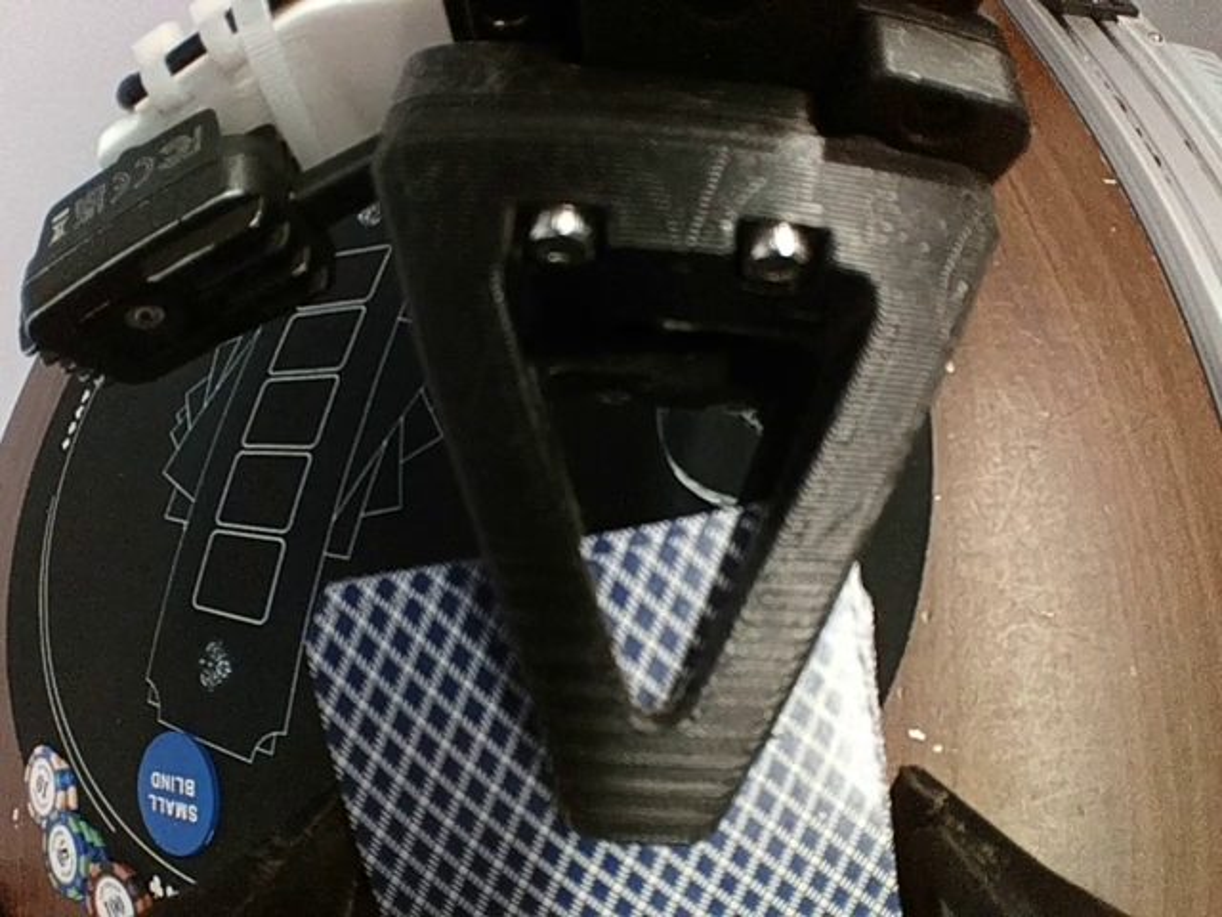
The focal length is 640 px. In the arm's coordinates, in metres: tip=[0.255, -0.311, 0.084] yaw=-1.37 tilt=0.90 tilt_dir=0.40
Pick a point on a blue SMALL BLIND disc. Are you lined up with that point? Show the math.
Blue SMALL BLIND disc: pixel (176, 791)
Where the gripper would land, going straight down: (635, 810)
Offset right in the picture ≈ -0.191 m
Offset up in the picture ≈ -0.021 m (measured parallel to the ground, though from here the point appears above the landing spot)
Picture right, in the arm's axes = (cos(yaw), sin(yaw)) = (cos(-1.37), sin(-1.37)) = (0.199, -0.980)
Picture up, in the arm's axes = (-sin(yaw), cos(yaw)) = (0.980, 0.199)
Move = offset right × picture right + offset up × picture up = -0.191 × (0.199, -0.980) + (-0.021) × (0.980, 0.199) = (-0.059, 0.183) m
New position = tip + move = (0.255, -0.311) + (-0.059, 0.183) = (0.196, -0.128) m
Length of the move = √((-0.059)² + 0.183²) = 0.192 m
Lined up (within 0.02 m)? 0.192 ≥ 0.02, so no
